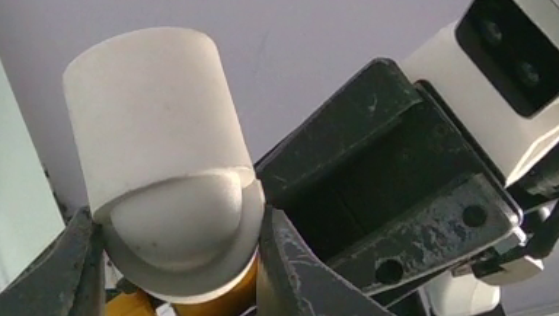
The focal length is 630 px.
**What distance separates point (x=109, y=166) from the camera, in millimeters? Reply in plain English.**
From the viewpoint of this photo, point (x=109, y=166) is 118 millimeters away.

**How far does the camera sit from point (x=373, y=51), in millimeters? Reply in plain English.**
Point (x=373, y=51) appears at a camera distance of 781 millimeters.

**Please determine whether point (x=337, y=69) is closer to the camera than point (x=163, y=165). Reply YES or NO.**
NO.

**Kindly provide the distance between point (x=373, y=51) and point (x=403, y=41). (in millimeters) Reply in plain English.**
The distance separating point (x=373, y=51) and point (x=403, y=41) is roughly 38 millimeters.

